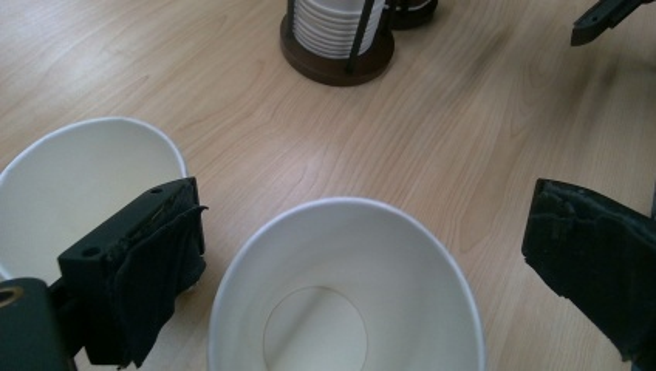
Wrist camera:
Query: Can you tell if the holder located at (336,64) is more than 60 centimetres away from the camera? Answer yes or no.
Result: no
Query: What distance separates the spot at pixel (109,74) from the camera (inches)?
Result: 11 inches
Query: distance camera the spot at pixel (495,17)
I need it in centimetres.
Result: 38 centimetres
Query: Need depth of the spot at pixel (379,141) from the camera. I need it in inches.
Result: 11 inches
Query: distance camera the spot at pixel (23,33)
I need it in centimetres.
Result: 28 centimetres
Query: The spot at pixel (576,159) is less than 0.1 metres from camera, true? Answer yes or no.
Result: no
